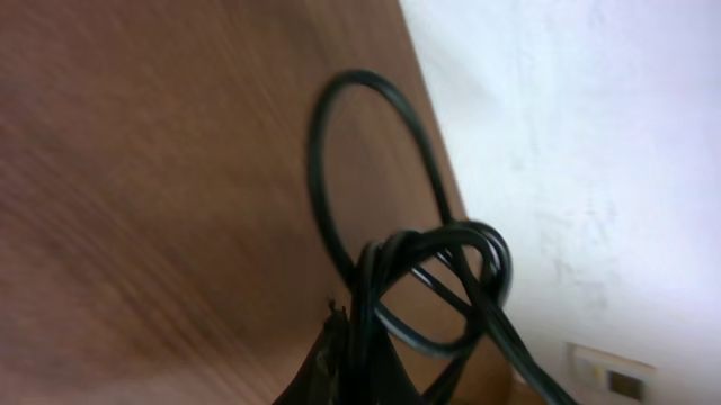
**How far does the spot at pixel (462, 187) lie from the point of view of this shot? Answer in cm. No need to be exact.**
Somewhere near 59 cm.

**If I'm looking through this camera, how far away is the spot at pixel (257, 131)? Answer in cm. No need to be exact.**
Around 31 cm.

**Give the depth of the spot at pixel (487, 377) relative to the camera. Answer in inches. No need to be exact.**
Close to 29 in.

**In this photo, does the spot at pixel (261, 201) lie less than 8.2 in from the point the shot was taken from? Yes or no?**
No.

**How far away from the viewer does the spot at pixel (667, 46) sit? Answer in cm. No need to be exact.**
That's 33 cm.

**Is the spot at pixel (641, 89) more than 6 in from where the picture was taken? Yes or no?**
Yes.

